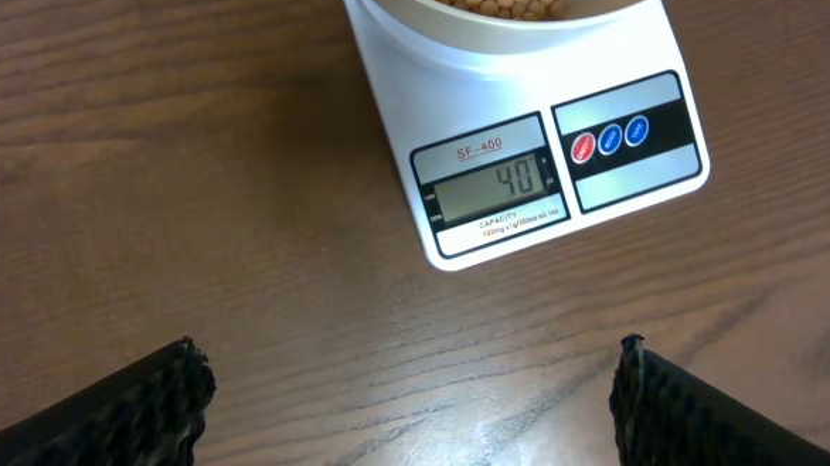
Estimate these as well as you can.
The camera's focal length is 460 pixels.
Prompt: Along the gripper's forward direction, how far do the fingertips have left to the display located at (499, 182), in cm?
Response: Around 13.6cm.

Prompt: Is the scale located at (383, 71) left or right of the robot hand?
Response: Left.

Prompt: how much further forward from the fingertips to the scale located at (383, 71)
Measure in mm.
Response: Around 156mm.

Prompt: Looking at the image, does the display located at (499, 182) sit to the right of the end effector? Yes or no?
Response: Yes.

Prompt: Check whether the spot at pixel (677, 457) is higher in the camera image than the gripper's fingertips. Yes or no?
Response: No.

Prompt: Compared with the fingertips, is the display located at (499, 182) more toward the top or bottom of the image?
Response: Top.

